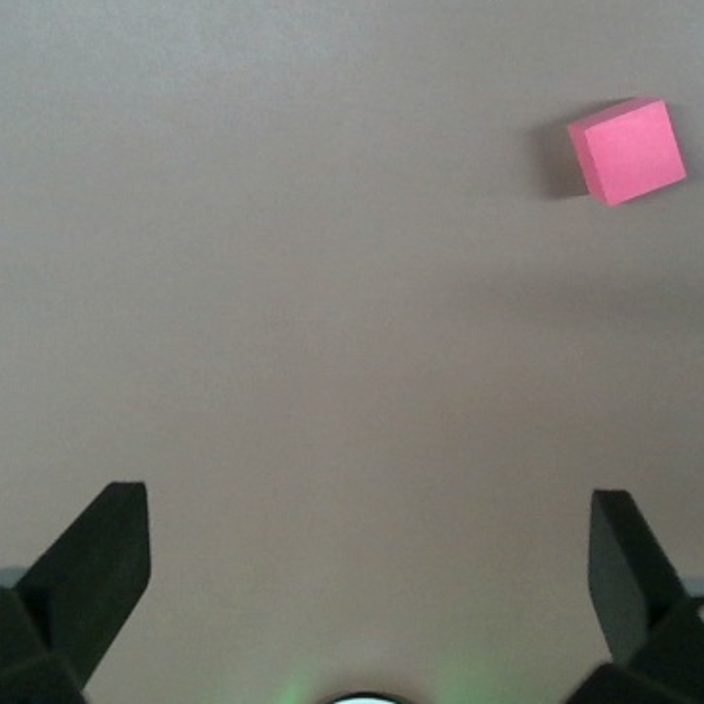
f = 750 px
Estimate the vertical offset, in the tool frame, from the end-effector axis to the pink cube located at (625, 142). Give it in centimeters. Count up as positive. 10.3
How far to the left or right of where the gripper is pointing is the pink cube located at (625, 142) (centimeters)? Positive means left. -15.7
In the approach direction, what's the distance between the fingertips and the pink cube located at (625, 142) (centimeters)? 37.7
